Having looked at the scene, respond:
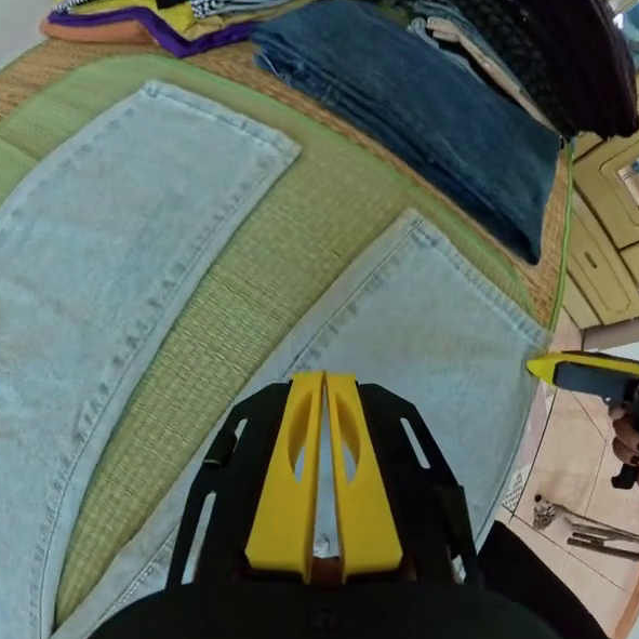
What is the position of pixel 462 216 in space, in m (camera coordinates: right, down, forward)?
(0.155, -0.120, 0.314)

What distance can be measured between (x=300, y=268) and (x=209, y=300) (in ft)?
0.244

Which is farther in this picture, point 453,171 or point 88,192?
point 453,171

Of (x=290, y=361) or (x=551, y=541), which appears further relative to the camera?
(x=551, y=541)

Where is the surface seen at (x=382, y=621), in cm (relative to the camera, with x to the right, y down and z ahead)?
(1.1, 5.2, 3.5)

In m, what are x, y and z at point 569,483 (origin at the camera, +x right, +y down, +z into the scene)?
(1.140, 0.668, 0.945)

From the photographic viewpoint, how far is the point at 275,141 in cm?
27.5

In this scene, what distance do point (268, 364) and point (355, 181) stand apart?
198 millimetres

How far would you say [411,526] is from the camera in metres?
0.059

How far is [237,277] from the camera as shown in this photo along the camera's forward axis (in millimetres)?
228

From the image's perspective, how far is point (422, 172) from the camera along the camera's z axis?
1.034ft

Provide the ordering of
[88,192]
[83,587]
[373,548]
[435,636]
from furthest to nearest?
[88,192]
[83,587]
[373,548]
[435,636]

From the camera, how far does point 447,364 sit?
0.242 meters

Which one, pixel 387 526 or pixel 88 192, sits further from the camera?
pixel 88 192

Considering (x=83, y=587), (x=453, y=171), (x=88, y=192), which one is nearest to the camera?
(x=83, y=587)

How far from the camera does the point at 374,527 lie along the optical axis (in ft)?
0.193

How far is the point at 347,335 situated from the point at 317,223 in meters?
0.103

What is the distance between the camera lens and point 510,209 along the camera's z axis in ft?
0.955

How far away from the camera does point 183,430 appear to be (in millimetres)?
184

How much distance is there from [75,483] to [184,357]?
0.123m

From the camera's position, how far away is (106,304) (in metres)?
0.196

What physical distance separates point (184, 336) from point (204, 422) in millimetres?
62

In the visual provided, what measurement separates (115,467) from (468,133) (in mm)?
486
